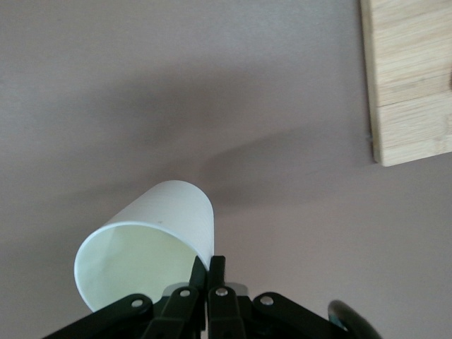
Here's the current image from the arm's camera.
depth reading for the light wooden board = 20.3 centimeters
